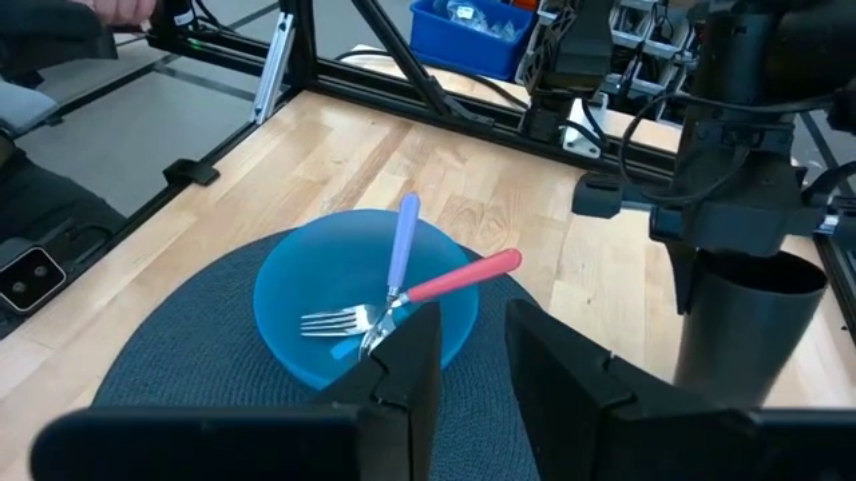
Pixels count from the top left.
- Under 35 cm from my fingertips to the metal fork at pixel (345, 321)? (Y/N)
- Y
- To center the gripper on the purple-handled utensil at pixel (400, 247), go left or right?
- Left
- What's the range from the camera to the red-handled utensil at pixel (460, 278)?
- 34.6 cm
